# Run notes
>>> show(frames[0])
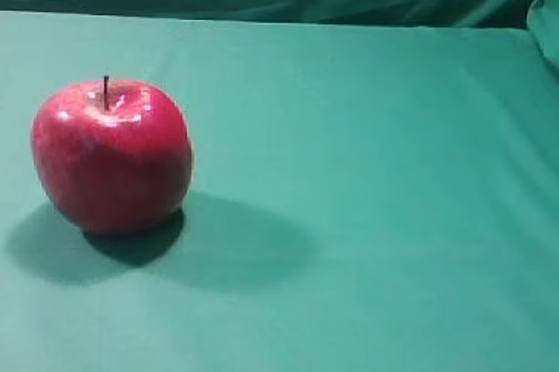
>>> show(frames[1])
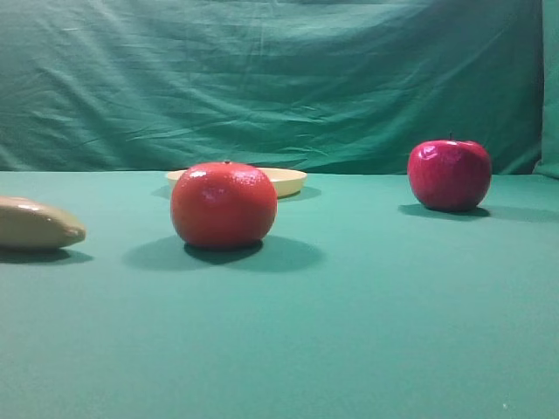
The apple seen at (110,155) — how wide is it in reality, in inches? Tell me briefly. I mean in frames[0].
2.9in or so.
